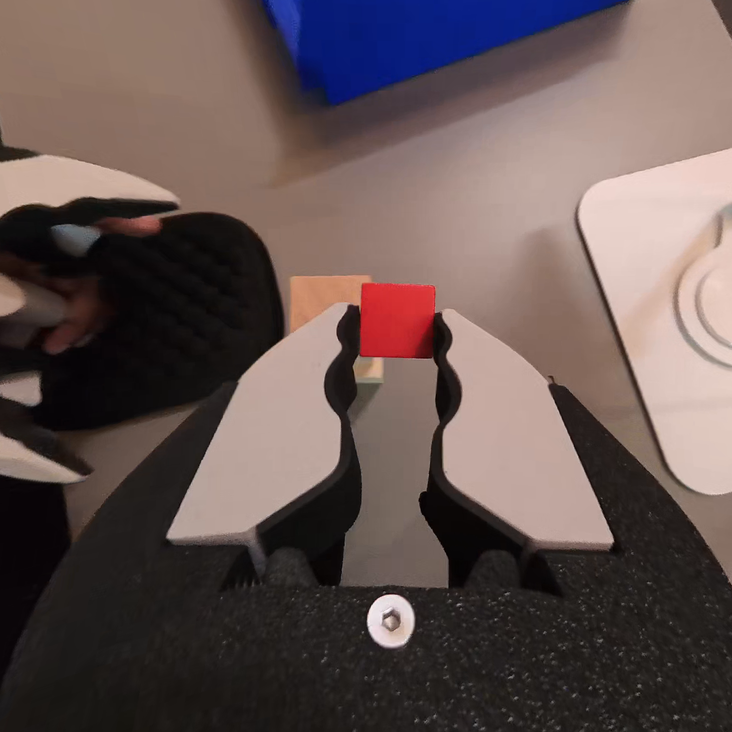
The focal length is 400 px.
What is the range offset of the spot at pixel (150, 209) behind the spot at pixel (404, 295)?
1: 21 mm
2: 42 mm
2: 42 mm
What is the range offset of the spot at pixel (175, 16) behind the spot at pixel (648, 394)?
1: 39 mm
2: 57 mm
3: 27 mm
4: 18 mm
2: 57 mm
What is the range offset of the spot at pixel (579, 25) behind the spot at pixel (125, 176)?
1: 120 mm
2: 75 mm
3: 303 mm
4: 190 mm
1: 120 mm
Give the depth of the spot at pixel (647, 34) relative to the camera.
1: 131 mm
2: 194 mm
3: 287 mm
3: 287 mm
